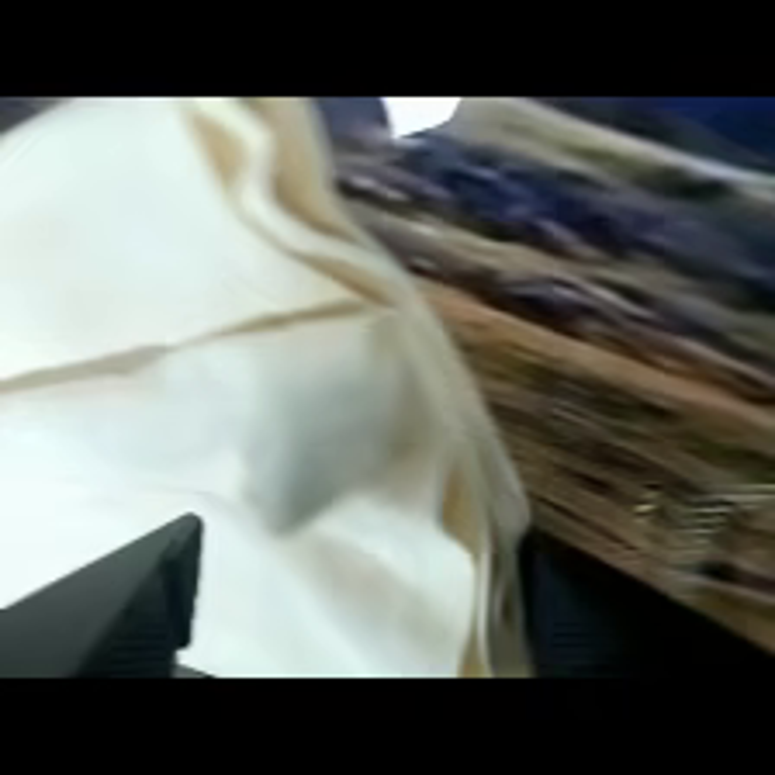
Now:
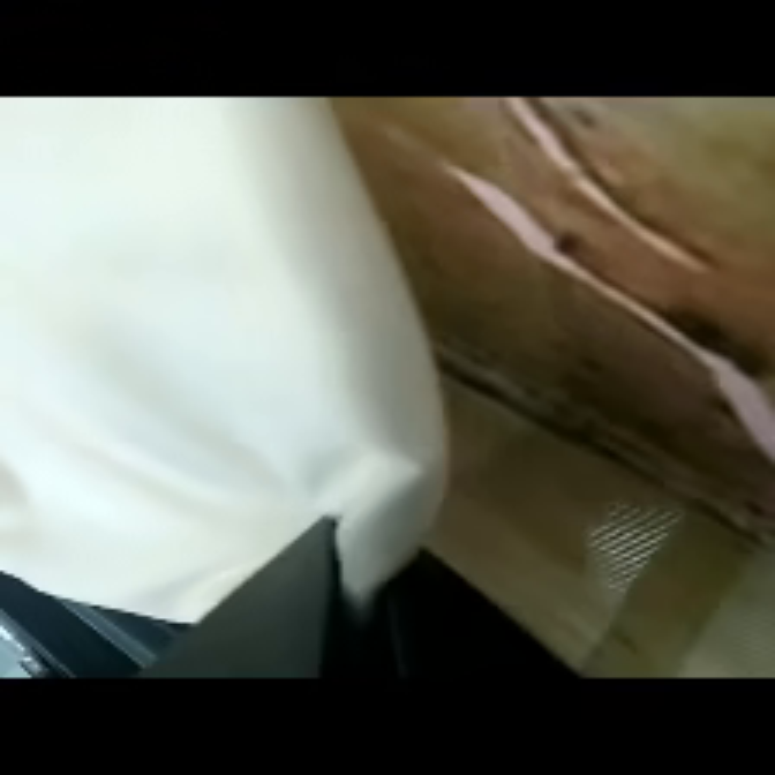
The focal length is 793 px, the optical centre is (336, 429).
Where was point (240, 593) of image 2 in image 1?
on the gripper
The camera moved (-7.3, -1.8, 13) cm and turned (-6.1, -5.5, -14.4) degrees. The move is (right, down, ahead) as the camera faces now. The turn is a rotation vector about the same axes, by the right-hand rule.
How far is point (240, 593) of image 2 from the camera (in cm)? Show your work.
In image 1: it moves with the camera, so can't triangulate
Depth by eye: about 12.0 cm
